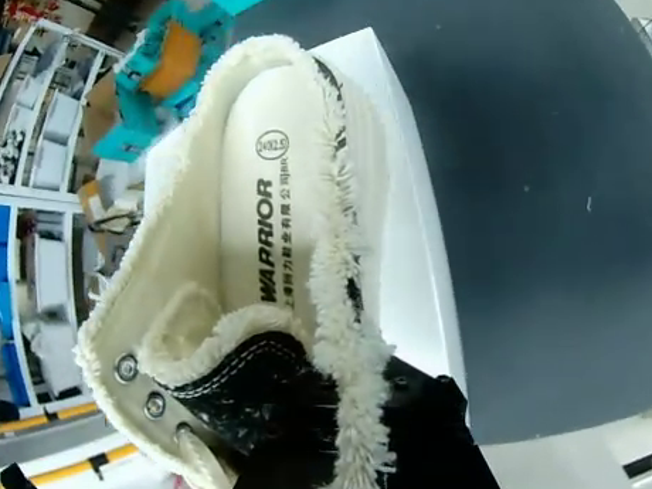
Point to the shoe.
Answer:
(277, 253)

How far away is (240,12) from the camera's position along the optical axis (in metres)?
0.477

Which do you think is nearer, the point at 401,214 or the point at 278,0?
the point at 401,214

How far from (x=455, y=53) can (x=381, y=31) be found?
111 mm

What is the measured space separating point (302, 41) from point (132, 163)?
1640 millimetres

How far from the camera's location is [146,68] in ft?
3.840

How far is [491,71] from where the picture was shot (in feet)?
0.875

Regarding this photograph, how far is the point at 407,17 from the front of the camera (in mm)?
316

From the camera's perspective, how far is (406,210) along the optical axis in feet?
0.557

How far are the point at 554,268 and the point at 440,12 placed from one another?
360 millimetres

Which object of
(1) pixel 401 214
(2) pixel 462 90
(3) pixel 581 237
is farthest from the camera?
(2) pixel 462 90

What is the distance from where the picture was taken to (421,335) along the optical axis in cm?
16.2

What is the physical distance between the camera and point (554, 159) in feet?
0.771

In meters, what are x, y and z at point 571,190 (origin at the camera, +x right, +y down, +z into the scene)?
(0.248, -0.057, 0.226)

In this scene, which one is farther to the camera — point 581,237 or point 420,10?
point 420,10

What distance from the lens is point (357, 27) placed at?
0.349 m

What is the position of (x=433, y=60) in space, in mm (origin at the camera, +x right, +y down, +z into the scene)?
(123, -228, 299)

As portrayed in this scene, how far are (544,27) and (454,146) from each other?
0.232m
